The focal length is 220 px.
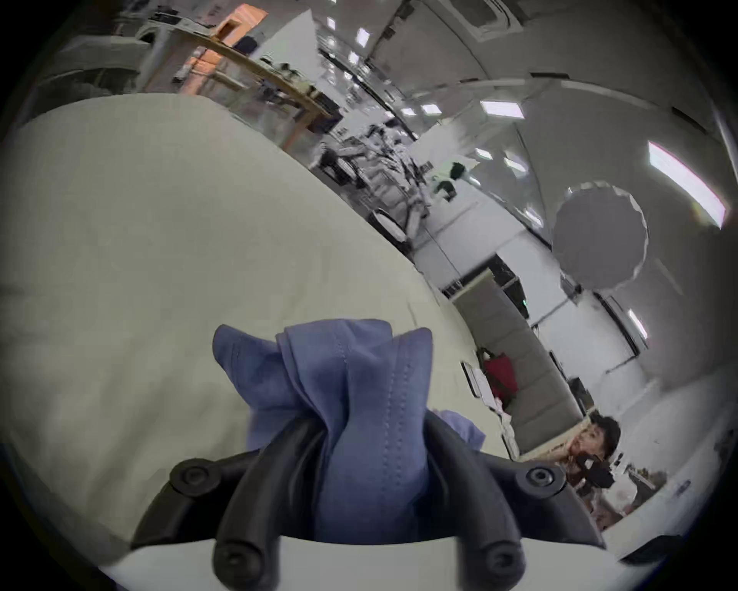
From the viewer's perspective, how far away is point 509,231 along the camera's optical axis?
261.3 centimetres

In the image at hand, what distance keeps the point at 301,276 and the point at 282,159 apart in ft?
2.07

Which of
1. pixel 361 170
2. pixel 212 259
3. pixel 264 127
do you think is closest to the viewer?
pixel 212 259

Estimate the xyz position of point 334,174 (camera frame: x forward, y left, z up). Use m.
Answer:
(3.295, 0.592, 2.043)

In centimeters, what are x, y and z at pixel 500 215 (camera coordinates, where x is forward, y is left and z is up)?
(279.2, -199.2, 122.2)

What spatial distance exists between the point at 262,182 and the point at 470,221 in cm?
337.9

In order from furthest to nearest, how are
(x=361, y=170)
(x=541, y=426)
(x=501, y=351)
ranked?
(x=361, y=170) > (x=501, y=351) > (x=541, y=426)

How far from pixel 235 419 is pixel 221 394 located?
2.7 cm

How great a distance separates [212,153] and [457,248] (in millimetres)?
3252

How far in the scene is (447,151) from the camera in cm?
490.1

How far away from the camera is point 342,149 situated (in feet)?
10.18

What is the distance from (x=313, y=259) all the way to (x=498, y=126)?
7.18 m

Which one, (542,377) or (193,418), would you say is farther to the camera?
(542,377)

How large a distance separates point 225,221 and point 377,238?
910mm

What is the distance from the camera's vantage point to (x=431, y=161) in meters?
5.09

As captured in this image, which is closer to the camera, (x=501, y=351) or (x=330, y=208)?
(x=330, y=208)

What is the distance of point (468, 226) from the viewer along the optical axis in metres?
3.12

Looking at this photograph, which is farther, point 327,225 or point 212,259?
point 327,225

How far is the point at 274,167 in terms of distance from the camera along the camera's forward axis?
603 millimetres

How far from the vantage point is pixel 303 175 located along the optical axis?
2.655 feet

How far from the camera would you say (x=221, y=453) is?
0.13 meters

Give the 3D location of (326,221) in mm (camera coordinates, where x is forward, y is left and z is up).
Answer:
(678, 140, 245)

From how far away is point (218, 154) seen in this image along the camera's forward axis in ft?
1.23
